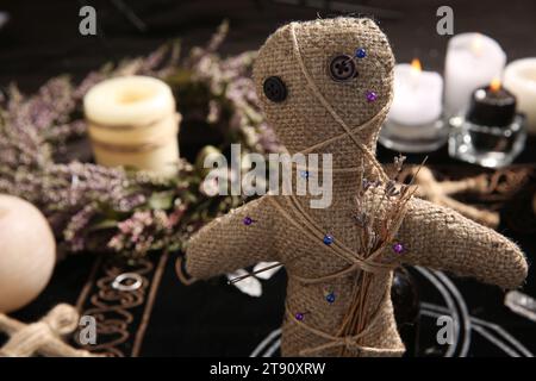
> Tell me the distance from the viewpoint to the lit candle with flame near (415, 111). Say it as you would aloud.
Seventy-seven centimetres
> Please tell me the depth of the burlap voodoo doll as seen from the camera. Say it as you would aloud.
Fifty-two centimetres
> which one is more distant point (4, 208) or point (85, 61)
Point (85, 61)
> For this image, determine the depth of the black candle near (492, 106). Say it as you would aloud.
Seventy-four centimetres
